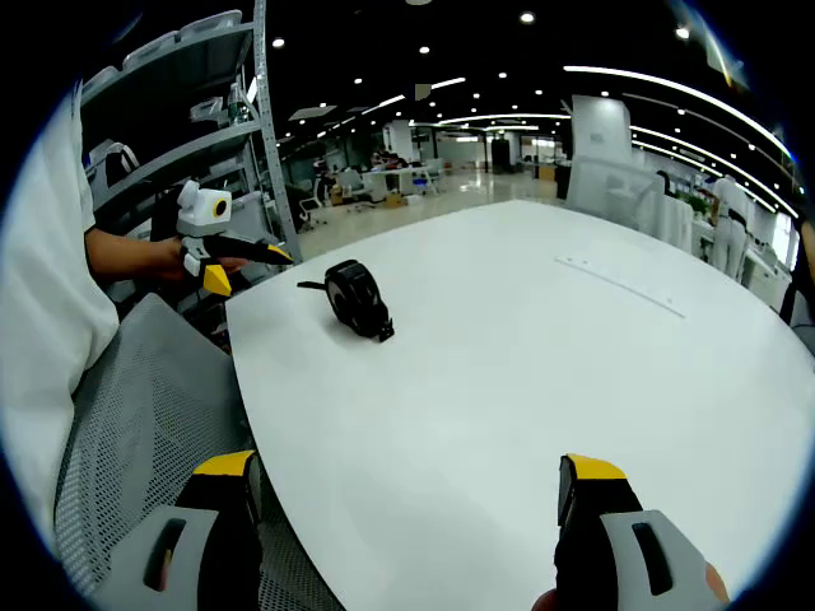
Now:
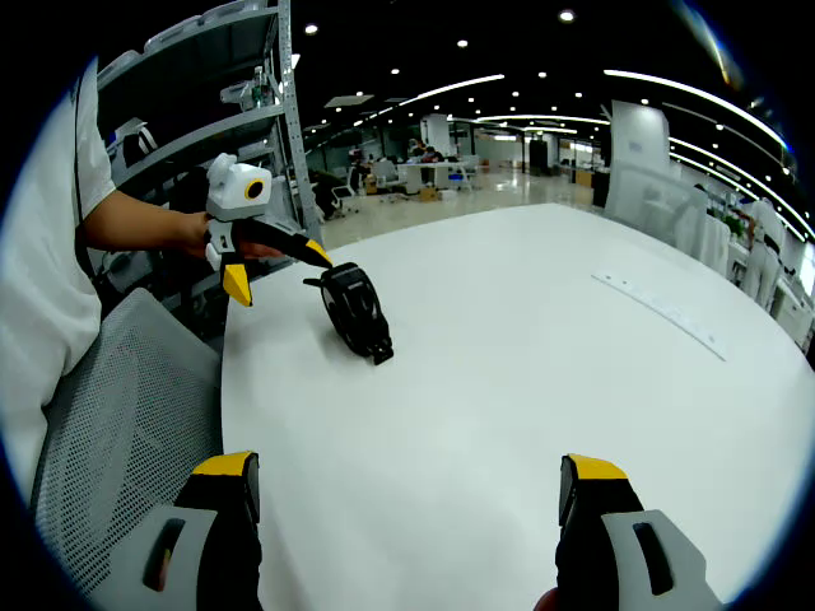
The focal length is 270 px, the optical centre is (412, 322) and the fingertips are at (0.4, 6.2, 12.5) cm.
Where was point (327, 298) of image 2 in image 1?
[333, 291]
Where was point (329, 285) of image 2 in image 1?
[335, 279]
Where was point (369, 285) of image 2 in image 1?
[370, 276]
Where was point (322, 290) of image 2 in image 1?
[327, 286]
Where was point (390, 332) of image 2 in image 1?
[389, 315]
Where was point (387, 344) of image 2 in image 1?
[388, 324]
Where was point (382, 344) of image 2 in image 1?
[384, 325]
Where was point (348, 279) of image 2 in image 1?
[352, 272]
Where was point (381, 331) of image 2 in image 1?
[382, 315]
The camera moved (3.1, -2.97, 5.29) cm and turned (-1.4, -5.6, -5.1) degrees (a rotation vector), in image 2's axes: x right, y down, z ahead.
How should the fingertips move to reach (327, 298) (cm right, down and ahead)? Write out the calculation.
In image 1: (333, 291)
Lens distortion: small
Without the rotation = (333, 291) rotated by (1.4, 5.6, 5.1) degrees = (364, 279)
Disparity in x = 364 - 327 = 37 px
Pixels from centre = 364 - 412 = -48 px
Depth = (focal length × move right - pixels from centre × move ahead) / disparity = (270 × 3.1 - (-48) × 5.29) / 37 = (837 - (-253.92)) / 37 = 1090.92 / 37 = 29.5 cm
Right of the camera ≈ -9.5 cm
Down from the camera ≈ -2.7 cm
From the fingertips = (right, down, depth) - fingertips = (-9.5, -2.7, 29.5) - (0.4, 6.2, 12.5) = (-9.9, -8.9, 17.0) cm
Between the fingers? no
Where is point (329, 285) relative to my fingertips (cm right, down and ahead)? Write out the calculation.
In image 1: (335, 279)
Lens distortion: small
Without the rotation = (335, 279) rotated by (1.4, 5.6, 5.1) degrees = (367, 268)
Disparity in x = 367 - 329 = 38 px
Pixels from centre = 367 - 412 = -45 px
Depth = (focal length × move right - pixels from centre × move ahead) / disparity = (270 × 3.1 - (-45) × 5.29) / 38 = (837 - (-238.05)) / 38 = 1075.05 / 38 = 28.3 cm
Right of the camera ≈ -9.1 cm
Down from the camera ≈ -4.0 cm
From the fingertips = (right, down, depth) - fingertips = (-9.1, -4.0, 28.3) - (0.4, 6.2, 12.5) = (-9.5, -10.2, 15.8) cm
Between the fingers? no
